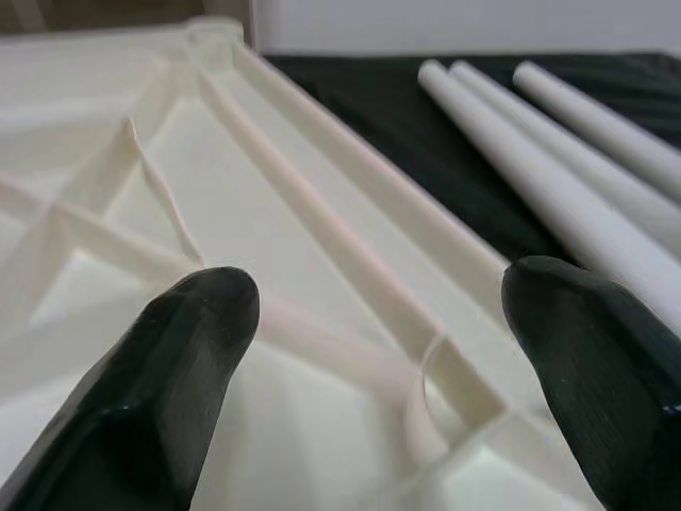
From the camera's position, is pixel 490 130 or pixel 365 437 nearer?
pixel 365 437

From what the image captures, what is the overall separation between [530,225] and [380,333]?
0.146m

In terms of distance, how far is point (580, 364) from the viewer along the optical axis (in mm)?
73

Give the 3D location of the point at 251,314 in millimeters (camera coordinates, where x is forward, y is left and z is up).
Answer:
(97, 21, -13)

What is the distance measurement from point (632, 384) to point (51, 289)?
189mm

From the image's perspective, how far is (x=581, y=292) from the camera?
7.4 centimetres

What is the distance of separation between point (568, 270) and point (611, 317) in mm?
19

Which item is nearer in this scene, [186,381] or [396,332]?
[186,381]

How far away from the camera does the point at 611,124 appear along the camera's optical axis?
353 mm

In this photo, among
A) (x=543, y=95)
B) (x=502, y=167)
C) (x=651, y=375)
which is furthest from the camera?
(x=543, y=95)

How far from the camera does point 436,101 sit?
385 mm

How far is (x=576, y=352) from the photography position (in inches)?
2.93

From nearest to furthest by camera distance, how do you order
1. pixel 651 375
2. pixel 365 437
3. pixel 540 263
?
pixel 651 375 < pixel 540 263 < pixel 365 437

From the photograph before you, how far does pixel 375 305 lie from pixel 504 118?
0.231 m

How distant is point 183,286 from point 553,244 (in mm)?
222

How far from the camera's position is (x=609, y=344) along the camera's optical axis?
0.065 m

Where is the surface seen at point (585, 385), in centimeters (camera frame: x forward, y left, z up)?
(7.2, -4.0, -2.2)

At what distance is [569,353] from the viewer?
76 mm

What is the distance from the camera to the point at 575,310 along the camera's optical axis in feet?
0.243

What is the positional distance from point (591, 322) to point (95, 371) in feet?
0.254

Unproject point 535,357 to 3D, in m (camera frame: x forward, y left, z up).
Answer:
(0.090, -0.040, -0.021)

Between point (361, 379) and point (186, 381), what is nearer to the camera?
point (186, 381)

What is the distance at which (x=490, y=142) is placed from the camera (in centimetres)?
31.0
